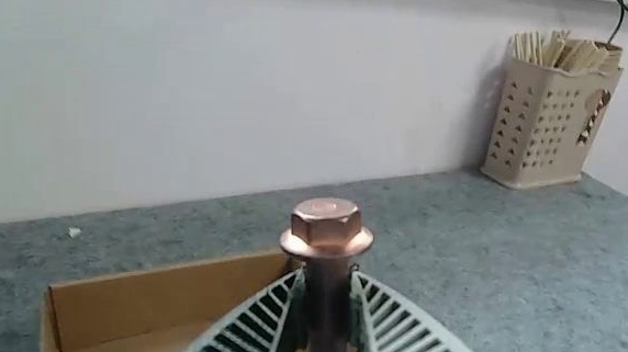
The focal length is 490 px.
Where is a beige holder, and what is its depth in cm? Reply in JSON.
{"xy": [551, 110], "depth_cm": 60.8}
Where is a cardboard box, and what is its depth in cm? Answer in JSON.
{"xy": [112, 329], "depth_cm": 32.8}
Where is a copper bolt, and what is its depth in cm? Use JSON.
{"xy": [327, 235], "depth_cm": 11.8}
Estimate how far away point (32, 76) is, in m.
0.390
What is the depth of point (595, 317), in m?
0.429
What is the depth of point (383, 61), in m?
0.546
